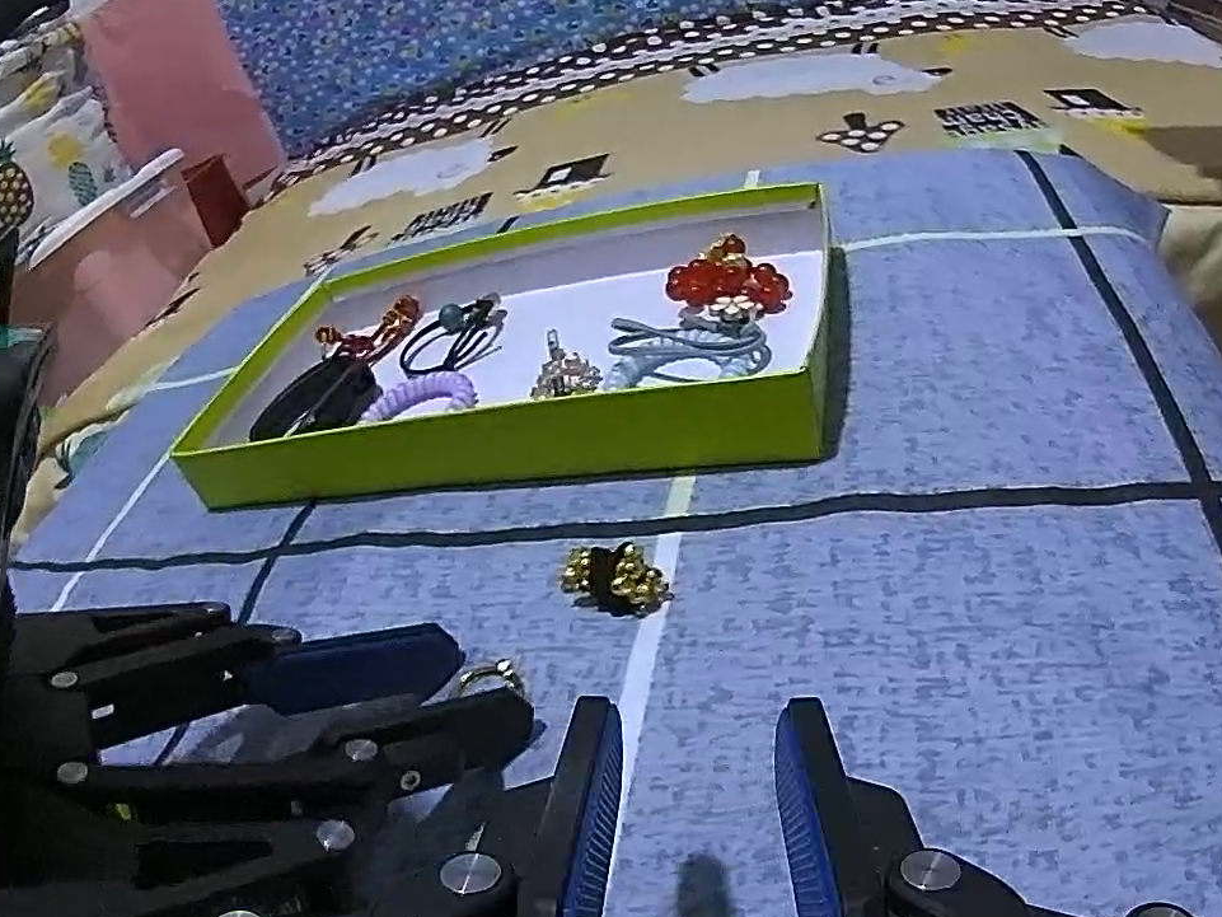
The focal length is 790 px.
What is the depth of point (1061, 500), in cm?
19.9
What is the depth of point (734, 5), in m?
1.176
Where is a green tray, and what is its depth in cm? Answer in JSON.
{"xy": [509, 447], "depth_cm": 25.1}
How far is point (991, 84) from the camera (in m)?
0.721
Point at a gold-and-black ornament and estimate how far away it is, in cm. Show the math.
Position in the image: (617, 578)
Opposite edges: (567, 552), (665, 598)
Apparent size = √((665 - 567)² + (598 - 552)²) = 108 px
True size ≈ 3.0 cm
Depth = focal length × true size / apparent size = 790 × 3.0 / 108 = 21.9 cm
